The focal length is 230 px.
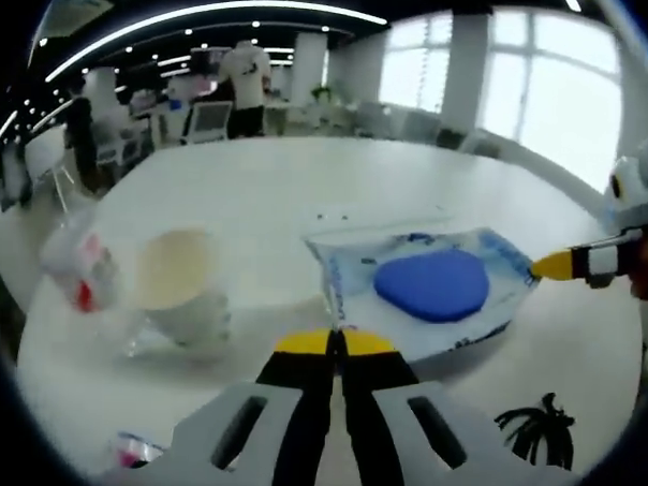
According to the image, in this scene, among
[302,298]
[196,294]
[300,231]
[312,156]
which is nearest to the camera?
[196,294]

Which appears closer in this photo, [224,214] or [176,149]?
[224,214]

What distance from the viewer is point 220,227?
280 millimetres

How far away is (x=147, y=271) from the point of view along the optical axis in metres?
0.106

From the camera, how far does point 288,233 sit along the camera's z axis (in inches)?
11.16

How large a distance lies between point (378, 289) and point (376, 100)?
15.502 feet

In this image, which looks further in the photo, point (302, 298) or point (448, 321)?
point (302, 298)

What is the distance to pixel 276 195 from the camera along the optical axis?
1.195 ft

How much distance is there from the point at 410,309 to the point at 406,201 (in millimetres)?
299

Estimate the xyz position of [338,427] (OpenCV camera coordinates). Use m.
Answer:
(0.008, 0.121, 0.112)

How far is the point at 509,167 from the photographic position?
3.336 ft

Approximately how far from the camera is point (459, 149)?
103.3cm

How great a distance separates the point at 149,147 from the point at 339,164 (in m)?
3.026

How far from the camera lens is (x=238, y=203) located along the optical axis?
33.8 cm

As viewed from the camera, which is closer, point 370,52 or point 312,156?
point 312,156

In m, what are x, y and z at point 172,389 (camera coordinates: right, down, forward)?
(-0.113, 0.109, 0.113)

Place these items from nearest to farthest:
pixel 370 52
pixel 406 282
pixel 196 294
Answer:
pixel 196 294 → pixel 406 282 → pixel 370 52

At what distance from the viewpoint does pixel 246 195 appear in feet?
1.183

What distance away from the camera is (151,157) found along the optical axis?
582 mm

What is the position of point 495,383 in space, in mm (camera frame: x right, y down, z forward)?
(144, 124, 125)

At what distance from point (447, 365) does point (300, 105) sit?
283.5cm

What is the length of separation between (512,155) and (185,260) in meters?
2.697

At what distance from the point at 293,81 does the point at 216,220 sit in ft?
17.714
